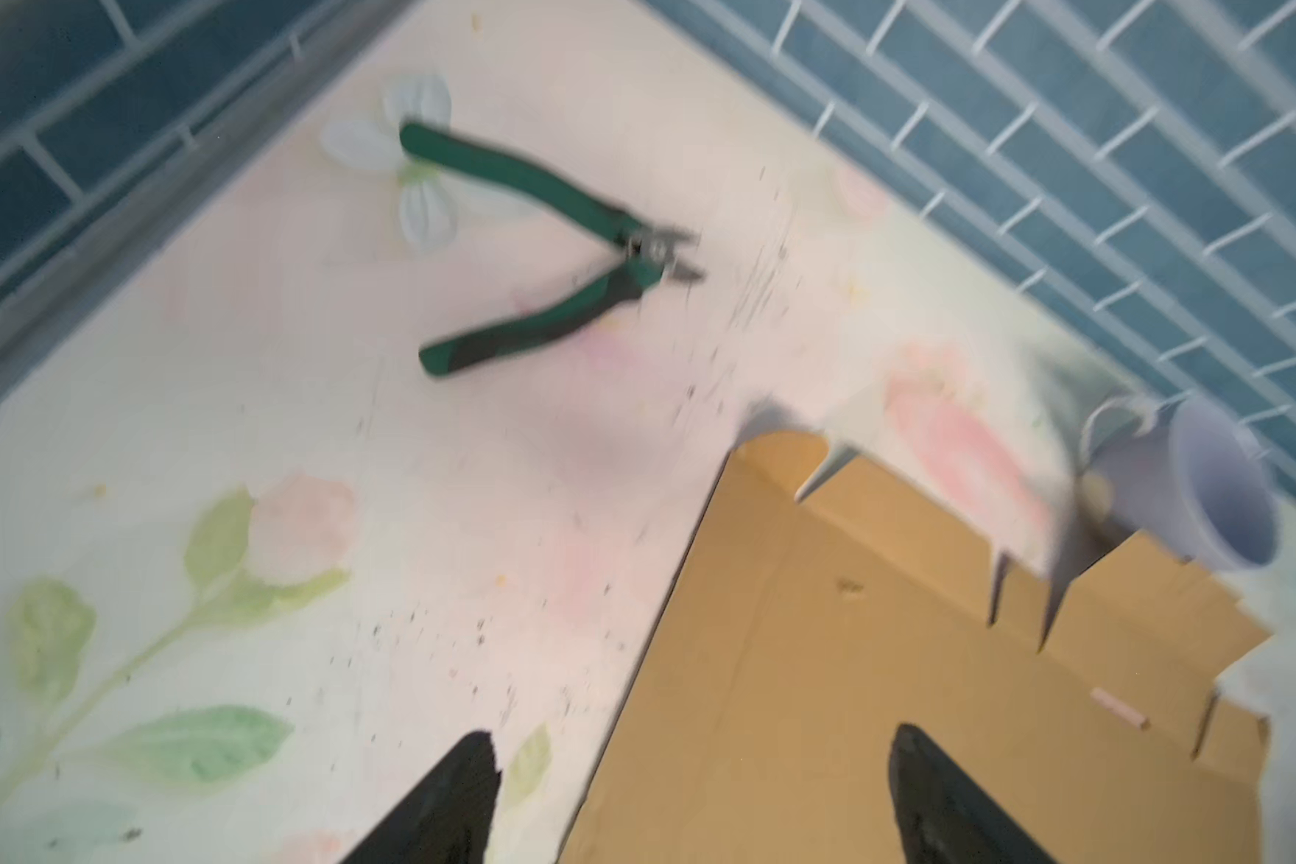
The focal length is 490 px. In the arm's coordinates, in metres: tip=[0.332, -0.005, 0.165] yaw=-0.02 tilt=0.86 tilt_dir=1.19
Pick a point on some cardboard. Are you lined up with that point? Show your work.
Cardboard: at (827, 635)
Spot straight below the gripper: (565, 671)
Offset right in the picture ≈ 0.148 m
Offset up in the picture ≈ 0.014 m
Picture right, in the arm's axes = (cos(yaw), sin(yaw)) = (cos(-0.02), sin(-0.02)) = (1.000, -0.020)
Picture up, in the arm's axes = (-sin(yaw), cos(yaw)) = (0.020, 1.000)
Move = offset right × picture right + offset up × picture up = 0.148 × (1.000, -0.020) + 0.014 × (0.020, 1.000) = (0.148, 0.011) m
Target = tip + move = (0.332, -0.005) + (0.148, 0.011) = (0.480, 0.006) m
Length of the move = √(0.148² + 0.011²) = 0.148 m
Lined up (within 0.02 m)? 0.148 ≥ 0.02, so no
